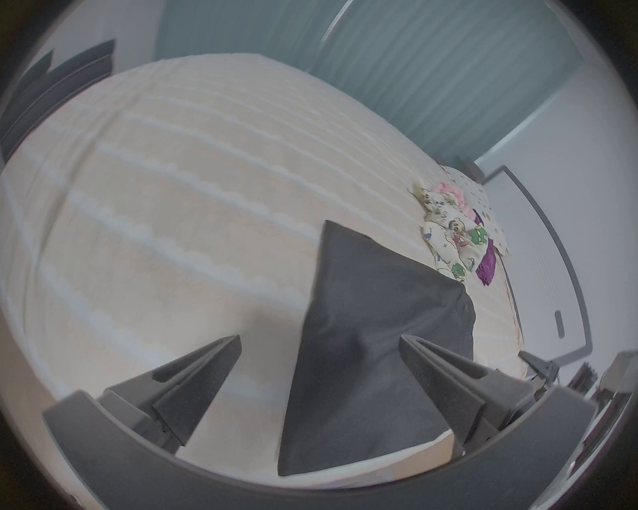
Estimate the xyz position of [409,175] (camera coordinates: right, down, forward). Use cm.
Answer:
(29.5, -25.7, 48.4)

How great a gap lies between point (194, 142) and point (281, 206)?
0.495 ft

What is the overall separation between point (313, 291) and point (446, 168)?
1.507 meters

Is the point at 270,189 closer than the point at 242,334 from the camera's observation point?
No

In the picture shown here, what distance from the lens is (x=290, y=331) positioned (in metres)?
0.133

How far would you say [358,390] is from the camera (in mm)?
117

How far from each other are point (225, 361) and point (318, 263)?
0.123 meters

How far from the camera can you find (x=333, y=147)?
0.316 meters

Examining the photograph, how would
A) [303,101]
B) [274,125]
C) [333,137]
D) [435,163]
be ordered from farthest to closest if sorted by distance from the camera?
[435,163], [303,101], [333,137], [274,125]

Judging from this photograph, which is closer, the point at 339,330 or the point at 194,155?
the point at 339,330

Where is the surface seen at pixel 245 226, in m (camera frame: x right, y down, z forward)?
(-0.070, -0.028, 0.157)

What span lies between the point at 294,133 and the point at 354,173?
134 mm

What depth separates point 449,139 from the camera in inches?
45.01

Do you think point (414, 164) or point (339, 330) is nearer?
point (339, 330)

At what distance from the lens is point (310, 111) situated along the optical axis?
1.204 feet

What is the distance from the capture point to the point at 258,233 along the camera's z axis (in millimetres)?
160

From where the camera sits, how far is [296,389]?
10.4 cm

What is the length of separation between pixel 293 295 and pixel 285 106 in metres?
0.426

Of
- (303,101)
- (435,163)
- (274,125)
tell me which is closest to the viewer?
(274,125)

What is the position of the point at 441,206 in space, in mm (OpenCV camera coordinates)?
(285, -113, 338)

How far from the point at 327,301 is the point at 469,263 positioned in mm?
332

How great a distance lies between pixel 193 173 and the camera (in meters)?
0.152

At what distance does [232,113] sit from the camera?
228 millimetres
